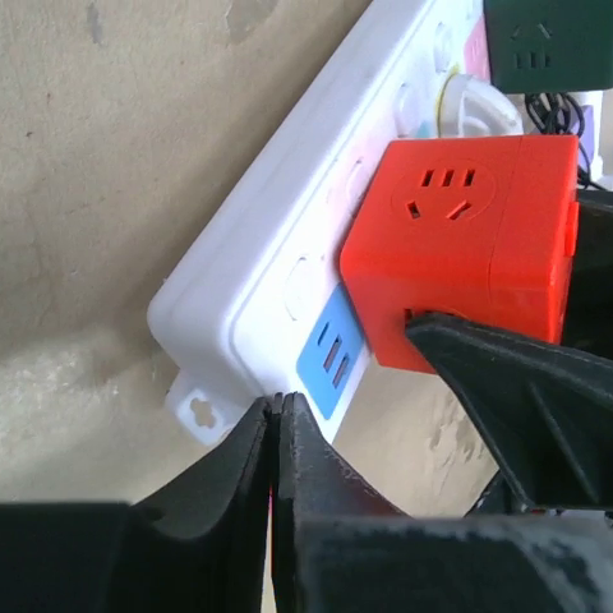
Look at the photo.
[request] Measure the sideways offset of the blue outlet at <335, 344> from the jaws. (in inches) Use signs: + is right.
[reply] 0.6
[request] Closer to the TCP: the white power strip at <252, 316> or the red plug?
[reply] white power strip
[request] How far forward along the approach axis does the blue outlet at <335, 344> sit relative to the gripper's fingertips? (in inches)
[reply] 1.0
